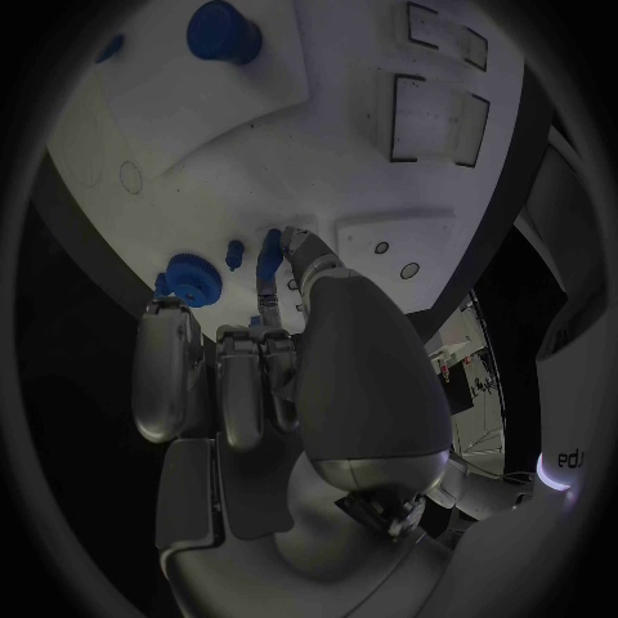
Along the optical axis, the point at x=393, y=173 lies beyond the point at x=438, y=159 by 2.6 centimeters.
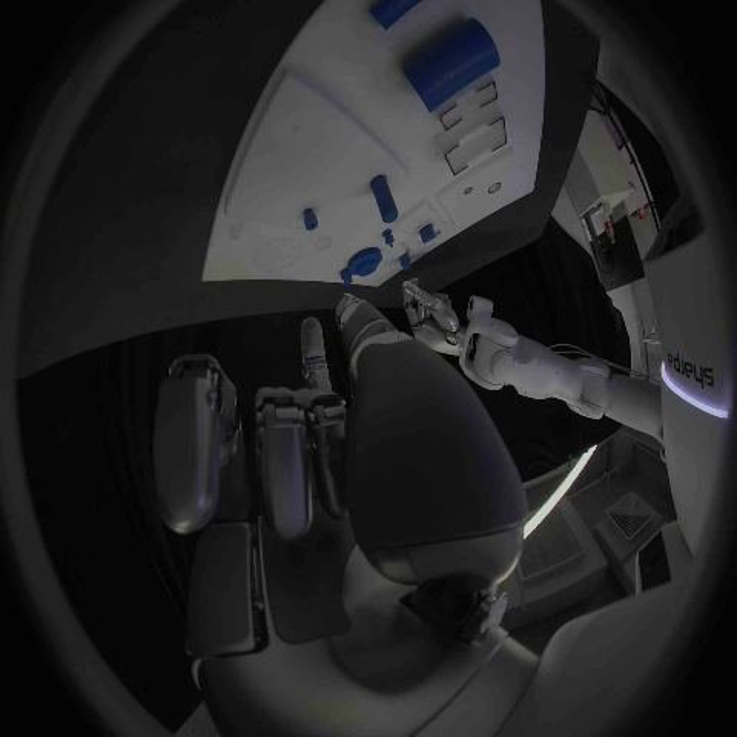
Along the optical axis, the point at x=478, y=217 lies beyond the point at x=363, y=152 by 17.3 centimeters.
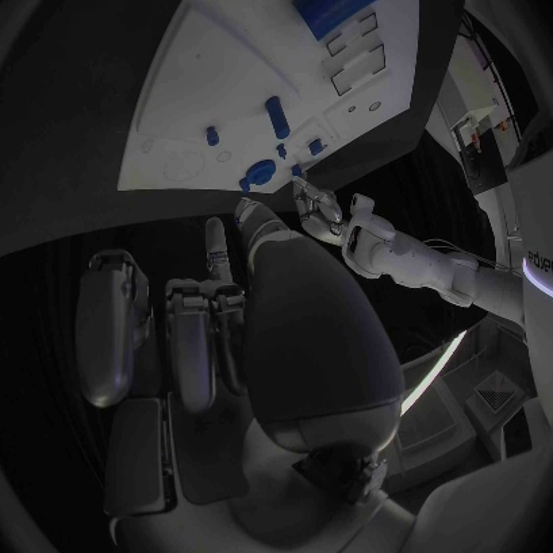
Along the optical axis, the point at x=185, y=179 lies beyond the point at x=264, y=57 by 13.4 centimeters.
